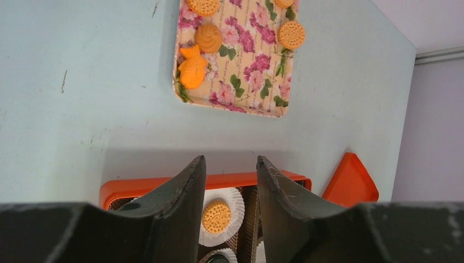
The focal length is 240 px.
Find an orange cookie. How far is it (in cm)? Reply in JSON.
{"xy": [292, 34], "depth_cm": 40.7}
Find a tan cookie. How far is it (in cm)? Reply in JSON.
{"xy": [216, 213], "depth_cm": 35.6}
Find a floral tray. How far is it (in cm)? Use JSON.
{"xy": [247, 83], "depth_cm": 38.4}
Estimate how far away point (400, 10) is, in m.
0.59
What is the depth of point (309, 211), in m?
0.07
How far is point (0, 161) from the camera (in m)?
0.23
